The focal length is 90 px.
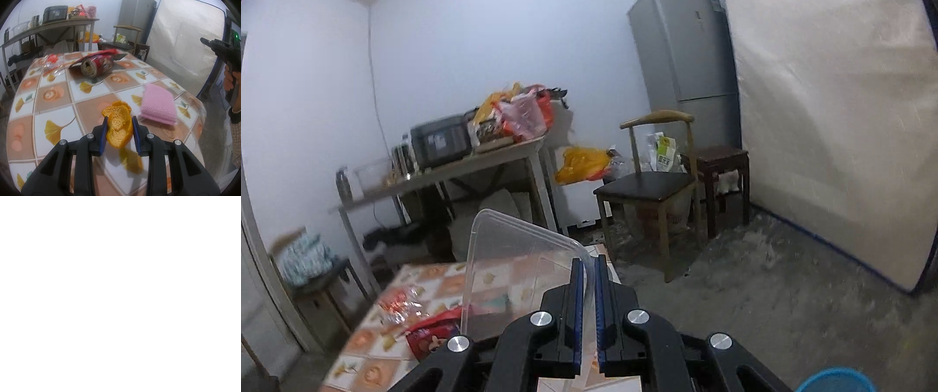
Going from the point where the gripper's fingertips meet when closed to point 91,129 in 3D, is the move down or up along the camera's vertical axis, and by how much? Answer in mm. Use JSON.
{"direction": "down", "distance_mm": 22}

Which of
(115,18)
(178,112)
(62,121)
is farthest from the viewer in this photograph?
(115,18)

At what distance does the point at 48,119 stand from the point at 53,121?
15mm

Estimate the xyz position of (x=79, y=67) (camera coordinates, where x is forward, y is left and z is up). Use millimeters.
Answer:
(310, 156, 110)

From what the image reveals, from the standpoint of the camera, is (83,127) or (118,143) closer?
(118,143)

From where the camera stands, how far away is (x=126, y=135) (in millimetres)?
95

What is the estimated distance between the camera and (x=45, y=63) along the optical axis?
0.241 metres

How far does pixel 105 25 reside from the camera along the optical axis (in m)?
1.724

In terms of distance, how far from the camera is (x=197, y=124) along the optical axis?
18.8cm

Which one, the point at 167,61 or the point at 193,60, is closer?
the point at 193,60

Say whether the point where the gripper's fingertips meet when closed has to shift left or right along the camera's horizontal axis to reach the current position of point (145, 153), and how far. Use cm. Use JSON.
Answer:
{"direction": "right", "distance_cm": 2.2}

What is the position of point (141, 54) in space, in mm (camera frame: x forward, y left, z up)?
(1463, -350, 730)

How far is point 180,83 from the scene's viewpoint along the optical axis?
134.2 cm

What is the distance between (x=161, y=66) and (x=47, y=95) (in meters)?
1.789

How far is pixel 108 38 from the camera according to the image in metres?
1.990

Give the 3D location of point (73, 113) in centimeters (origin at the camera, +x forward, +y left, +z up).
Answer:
(16.0, 9.1, -3.3)

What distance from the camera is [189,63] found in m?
1.110

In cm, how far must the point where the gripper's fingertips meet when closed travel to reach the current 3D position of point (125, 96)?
10.4

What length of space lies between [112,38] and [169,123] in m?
2.440

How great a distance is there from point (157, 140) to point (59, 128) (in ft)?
0.494

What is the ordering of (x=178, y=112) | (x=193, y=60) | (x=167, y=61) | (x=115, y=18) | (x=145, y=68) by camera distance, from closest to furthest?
1. (x=178, y=112)
2. (x=145, y=68)
3. (x=193, y=60)
4. (x=167, y=61)
5. (x=115, y=18)

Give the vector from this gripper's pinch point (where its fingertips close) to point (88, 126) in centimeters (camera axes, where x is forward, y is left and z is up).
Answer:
(1.8, 5.6, -1.7)

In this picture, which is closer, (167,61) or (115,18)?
(167,61)

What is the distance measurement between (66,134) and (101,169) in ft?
0.258

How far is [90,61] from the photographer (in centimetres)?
22.2

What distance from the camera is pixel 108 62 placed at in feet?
0.856

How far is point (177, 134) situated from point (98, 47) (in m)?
1.803
